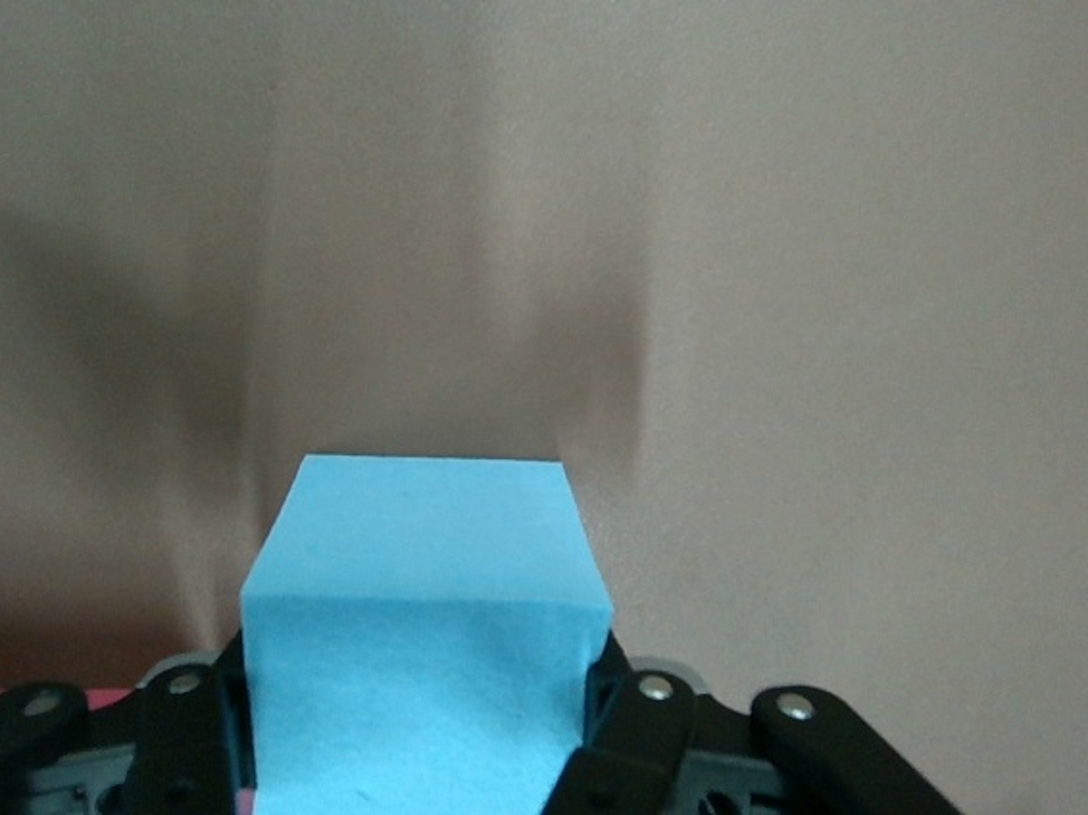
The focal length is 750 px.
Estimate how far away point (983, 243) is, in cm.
16.8
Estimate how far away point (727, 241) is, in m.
0.165
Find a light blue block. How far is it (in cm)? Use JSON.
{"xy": [427, 612], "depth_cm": 11.4}
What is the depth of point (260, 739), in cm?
11.8
